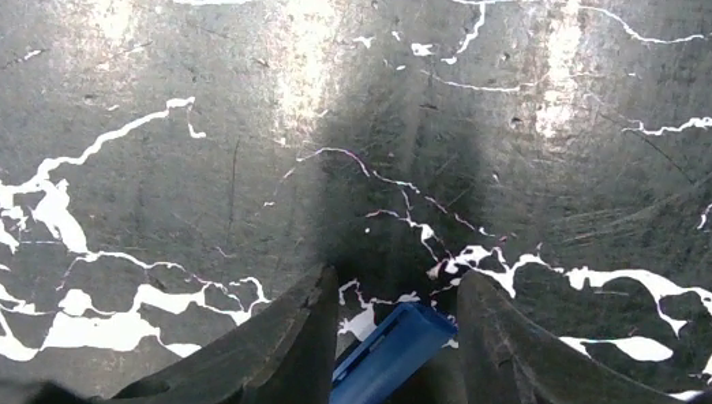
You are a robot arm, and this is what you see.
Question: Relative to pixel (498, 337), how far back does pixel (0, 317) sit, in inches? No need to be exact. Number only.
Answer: 3

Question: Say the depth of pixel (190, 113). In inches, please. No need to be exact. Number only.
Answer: 6

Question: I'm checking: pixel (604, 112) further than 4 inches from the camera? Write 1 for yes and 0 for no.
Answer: 1

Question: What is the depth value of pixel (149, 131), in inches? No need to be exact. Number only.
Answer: 6

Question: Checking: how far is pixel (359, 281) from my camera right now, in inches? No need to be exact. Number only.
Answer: 6

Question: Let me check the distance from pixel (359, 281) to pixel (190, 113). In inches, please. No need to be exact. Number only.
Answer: 2

